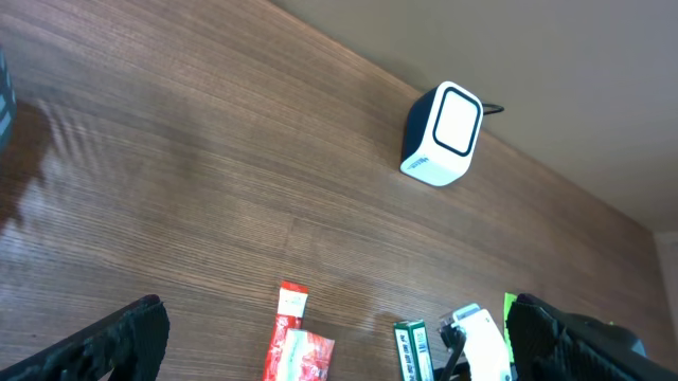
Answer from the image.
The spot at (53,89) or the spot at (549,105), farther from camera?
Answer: spot at (549,105)
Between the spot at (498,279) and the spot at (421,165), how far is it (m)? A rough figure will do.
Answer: 0.23
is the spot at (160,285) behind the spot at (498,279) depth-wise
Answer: nope
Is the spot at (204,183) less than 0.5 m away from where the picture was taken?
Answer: yep
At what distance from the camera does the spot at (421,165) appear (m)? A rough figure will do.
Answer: 0.47
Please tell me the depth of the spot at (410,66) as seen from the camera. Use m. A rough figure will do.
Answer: 0.53
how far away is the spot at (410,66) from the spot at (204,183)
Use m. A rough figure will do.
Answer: 0.36
